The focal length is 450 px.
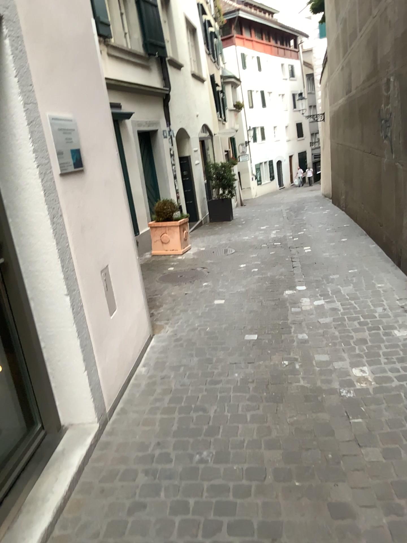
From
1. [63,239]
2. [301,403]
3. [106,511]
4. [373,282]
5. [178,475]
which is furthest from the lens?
[373,282]

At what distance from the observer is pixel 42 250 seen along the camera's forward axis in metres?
2.23

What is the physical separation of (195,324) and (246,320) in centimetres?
46

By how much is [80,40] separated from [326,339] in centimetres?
268

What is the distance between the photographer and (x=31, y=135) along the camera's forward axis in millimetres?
2143

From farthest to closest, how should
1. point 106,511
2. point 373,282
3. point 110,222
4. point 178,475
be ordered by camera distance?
point 373,282
point 110,222
point 178,475
point 106,511

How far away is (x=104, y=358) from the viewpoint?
8.91 feet

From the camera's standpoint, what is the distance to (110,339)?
2.84 meters

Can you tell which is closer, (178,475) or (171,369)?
(178,475)

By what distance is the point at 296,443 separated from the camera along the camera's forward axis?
2277 millimetres

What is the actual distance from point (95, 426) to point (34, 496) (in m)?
0.52

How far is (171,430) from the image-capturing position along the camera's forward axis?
249 cm

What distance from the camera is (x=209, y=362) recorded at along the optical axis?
3.27 m

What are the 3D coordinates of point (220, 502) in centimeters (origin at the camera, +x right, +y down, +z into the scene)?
(7, 100, 194)

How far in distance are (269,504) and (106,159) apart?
7.89 ft

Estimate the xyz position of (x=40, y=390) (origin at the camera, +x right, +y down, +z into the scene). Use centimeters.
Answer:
(-87, 64, 238)

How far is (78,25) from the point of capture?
9.10ft

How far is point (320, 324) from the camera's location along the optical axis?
3771mm

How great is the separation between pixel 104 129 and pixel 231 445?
7.33 ft

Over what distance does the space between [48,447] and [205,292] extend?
2.85 m

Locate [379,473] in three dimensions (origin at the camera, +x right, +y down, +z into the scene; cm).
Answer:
(79, 91, 203)

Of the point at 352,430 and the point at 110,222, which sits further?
the point at 110,222

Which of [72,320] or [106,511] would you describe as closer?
[106,511]
